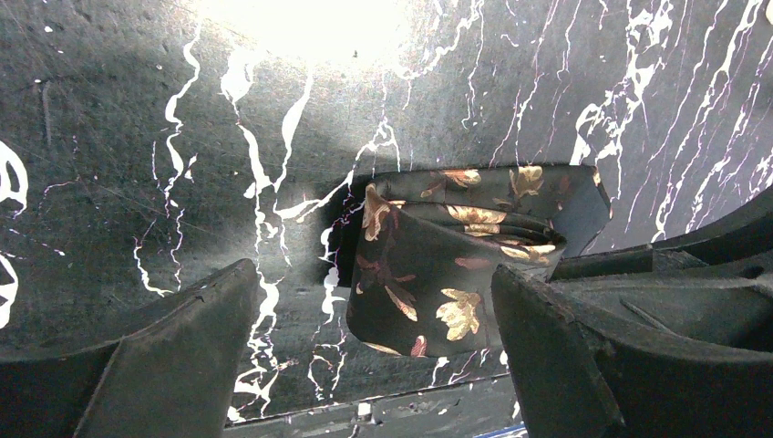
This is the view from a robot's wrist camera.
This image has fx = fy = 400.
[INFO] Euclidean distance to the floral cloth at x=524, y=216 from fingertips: 143 mm.
